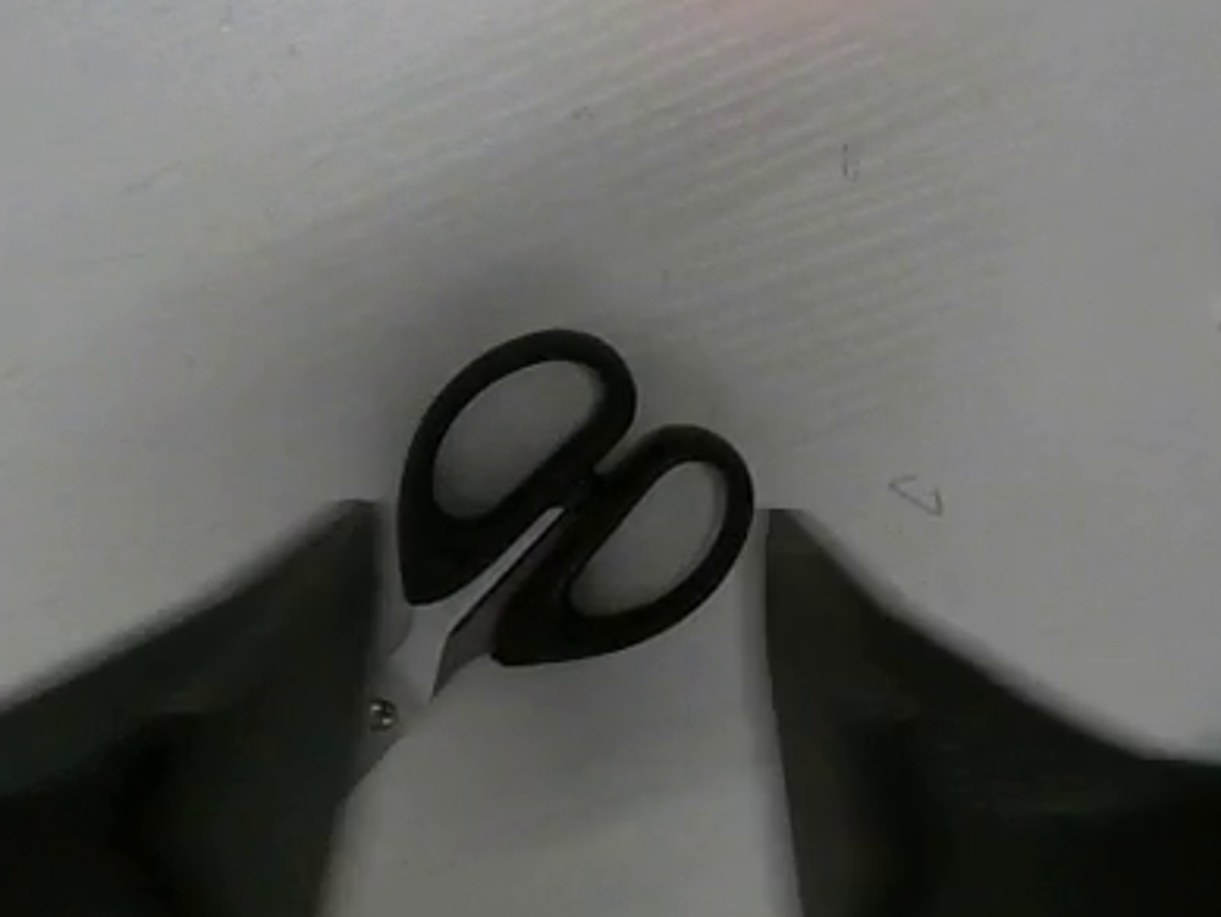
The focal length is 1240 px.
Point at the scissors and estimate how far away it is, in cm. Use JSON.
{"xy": [503, 563], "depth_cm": 23.5}
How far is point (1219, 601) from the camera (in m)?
0.26
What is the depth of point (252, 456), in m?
0.23
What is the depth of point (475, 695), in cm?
24.9
